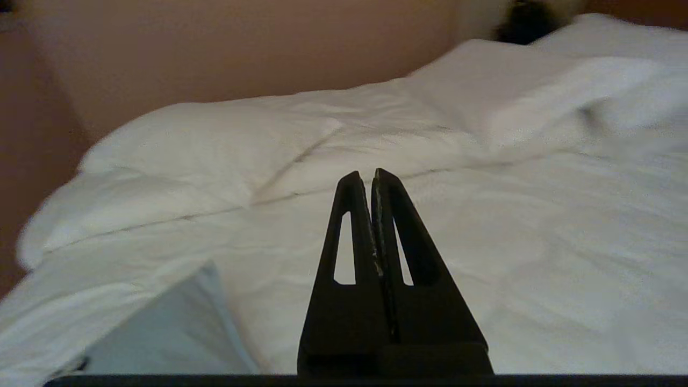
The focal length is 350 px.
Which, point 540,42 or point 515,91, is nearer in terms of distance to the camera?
point 515,91

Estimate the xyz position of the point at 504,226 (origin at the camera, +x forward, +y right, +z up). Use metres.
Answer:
(0.826, 0.380, -0.072)

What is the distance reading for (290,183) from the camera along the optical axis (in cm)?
102.1

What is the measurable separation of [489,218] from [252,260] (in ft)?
1.93

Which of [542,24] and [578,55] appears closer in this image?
[578,55]

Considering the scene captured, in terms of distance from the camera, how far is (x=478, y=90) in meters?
1.12

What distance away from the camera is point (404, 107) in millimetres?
1315

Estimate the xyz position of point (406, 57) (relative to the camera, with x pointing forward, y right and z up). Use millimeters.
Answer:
(2138, 375, 855)

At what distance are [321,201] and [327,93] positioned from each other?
76.7 centimetres

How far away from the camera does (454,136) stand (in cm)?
103.8

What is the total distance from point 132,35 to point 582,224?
2290mm

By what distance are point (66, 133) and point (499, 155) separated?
234.9 cm

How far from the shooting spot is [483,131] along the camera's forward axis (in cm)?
97.2

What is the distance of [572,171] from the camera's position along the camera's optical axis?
975mm

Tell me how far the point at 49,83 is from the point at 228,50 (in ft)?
3.31

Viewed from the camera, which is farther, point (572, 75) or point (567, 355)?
point (572, 75)

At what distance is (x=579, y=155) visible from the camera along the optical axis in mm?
1030

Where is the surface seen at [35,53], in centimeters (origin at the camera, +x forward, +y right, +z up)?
(187.3, -168.1, 77.3)

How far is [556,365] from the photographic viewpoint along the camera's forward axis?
0.54 meters

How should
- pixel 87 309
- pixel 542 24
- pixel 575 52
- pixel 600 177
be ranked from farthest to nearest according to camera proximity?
pixel 542 24
pixel 575 52
pixel 600 177
pixel 87 309

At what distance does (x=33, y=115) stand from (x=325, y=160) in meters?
1.80

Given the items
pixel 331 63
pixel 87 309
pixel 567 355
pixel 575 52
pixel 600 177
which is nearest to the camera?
pixel 567 355

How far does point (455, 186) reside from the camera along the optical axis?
3.240 ft
